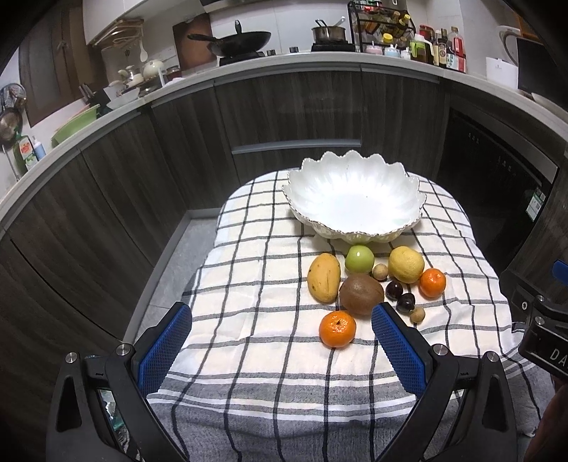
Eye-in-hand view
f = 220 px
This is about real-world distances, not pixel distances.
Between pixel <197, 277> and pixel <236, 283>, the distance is 3.1 inches.
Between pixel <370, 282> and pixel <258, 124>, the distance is 32.5 inches.
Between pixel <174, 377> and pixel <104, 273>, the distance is 25.9 inches.
